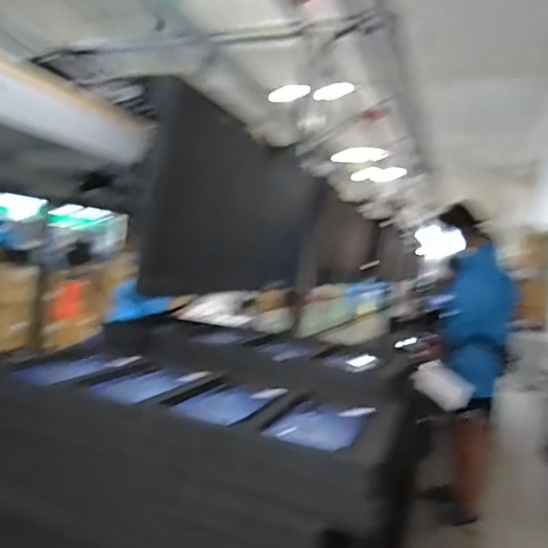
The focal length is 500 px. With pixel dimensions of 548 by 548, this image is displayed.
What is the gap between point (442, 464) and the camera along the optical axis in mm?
2434

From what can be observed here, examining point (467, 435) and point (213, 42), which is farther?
point (467, 435)

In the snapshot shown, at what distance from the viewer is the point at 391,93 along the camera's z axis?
191.3cm

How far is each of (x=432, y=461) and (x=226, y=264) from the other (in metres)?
1.834

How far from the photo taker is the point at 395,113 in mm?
2118

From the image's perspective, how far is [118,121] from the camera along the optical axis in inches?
28.00

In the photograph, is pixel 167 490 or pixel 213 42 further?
pixel 213 42

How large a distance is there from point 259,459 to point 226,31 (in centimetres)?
110.4

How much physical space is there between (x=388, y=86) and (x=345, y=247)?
0.627m

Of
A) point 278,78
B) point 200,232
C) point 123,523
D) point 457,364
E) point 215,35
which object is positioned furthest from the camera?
point 457,364

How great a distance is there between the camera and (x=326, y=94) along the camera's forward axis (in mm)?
1404

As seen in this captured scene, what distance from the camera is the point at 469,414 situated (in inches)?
97.34

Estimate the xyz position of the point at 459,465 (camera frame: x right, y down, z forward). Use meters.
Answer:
(0.906, 0.936, 2.443)

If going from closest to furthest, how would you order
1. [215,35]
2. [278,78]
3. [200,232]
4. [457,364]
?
[200,232], [215,35], [278,78], [457,364]

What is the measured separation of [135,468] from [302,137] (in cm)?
113.1

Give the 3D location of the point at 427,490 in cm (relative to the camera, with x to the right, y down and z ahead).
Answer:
(66.0, 93.1, 214.9)

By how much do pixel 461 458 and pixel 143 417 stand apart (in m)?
2.353

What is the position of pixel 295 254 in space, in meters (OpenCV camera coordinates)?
(0.059, -0.054, 1.383)

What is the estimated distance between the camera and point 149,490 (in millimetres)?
487

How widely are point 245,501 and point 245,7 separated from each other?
115.1 cm

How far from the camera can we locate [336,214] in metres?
1.845

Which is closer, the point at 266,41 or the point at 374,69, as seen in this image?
the point at 266,41

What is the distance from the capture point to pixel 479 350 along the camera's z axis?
2.328m
